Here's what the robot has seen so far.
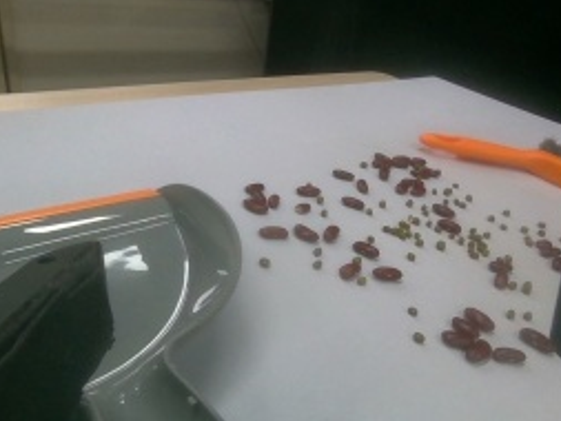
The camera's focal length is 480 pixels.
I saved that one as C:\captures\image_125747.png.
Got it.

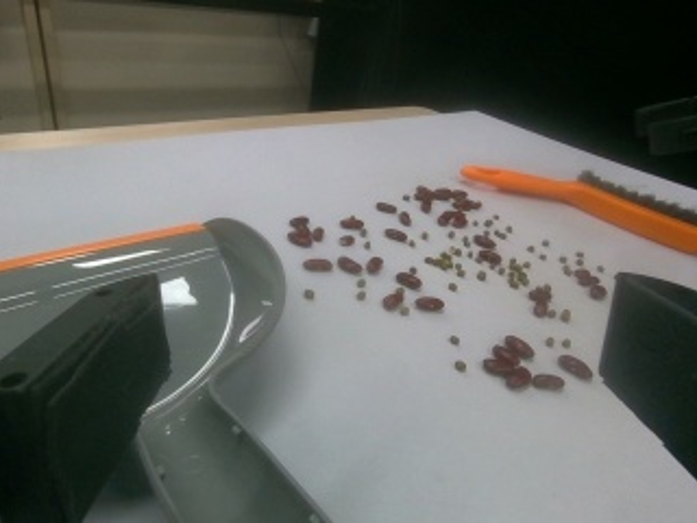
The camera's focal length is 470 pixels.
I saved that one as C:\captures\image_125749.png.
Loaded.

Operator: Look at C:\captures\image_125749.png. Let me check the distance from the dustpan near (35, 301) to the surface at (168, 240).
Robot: 7.6cm
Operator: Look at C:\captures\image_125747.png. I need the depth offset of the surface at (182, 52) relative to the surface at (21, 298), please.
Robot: 156.0cm
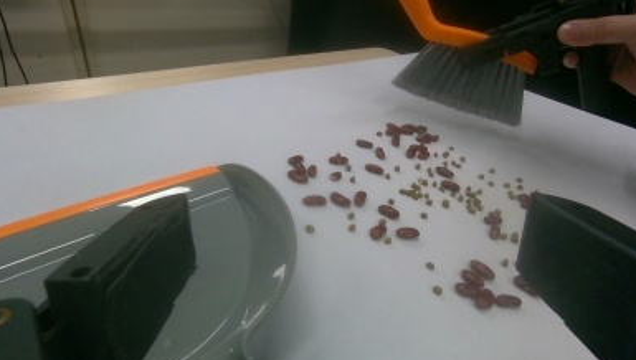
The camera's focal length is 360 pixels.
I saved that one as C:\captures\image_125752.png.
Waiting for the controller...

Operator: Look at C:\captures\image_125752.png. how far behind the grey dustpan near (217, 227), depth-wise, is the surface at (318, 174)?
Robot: 6.8cm
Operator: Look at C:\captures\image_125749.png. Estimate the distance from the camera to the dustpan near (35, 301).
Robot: 21.0cm
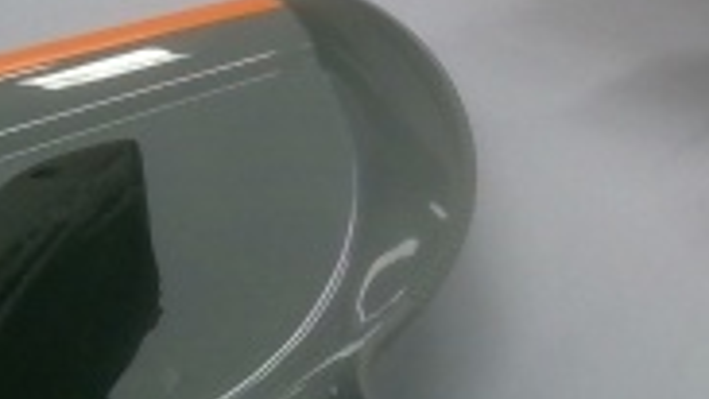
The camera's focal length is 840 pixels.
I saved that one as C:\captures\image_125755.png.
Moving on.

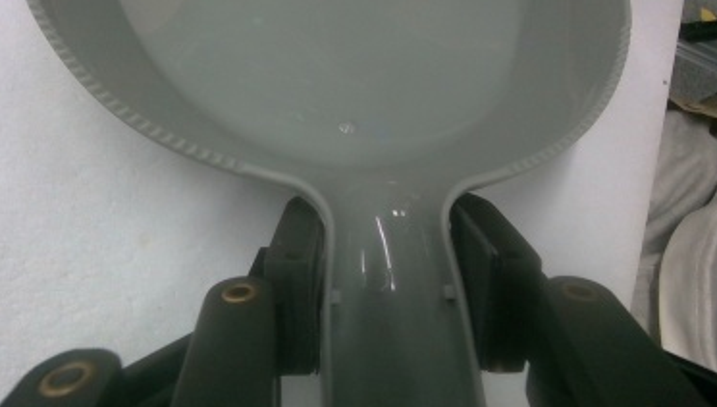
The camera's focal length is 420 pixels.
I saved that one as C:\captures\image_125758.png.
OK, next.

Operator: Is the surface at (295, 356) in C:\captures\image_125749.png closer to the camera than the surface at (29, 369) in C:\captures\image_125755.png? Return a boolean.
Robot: false
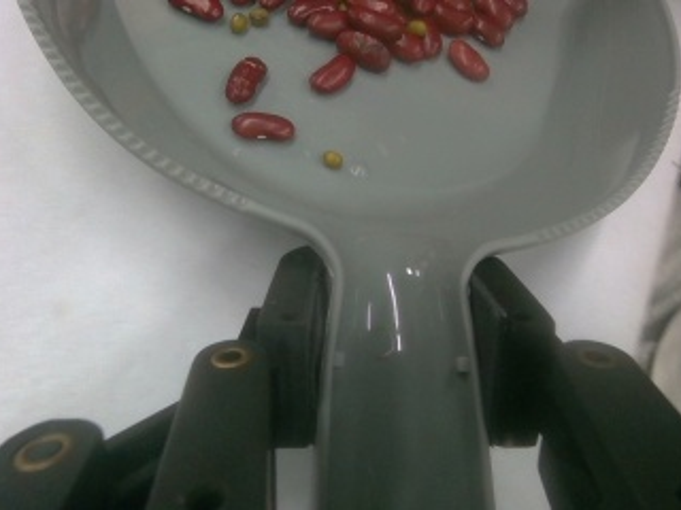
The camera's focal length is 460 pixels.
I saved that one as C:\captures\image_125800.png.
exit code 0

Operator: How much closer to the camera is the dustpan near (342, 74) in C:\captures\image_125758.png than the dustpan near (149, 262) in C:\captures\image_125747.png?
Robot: 11.4cm
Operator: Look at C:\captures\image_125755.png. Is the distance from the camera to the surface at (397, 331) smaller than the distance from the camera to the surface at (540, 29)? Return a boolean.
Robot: true
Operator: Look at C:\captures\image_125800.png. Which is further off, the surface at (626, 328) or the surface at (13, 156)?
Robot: the surface at (626, 328)
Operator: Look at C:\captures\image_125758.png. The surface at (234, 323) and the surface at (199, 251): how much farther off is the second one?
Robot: 5.2cm
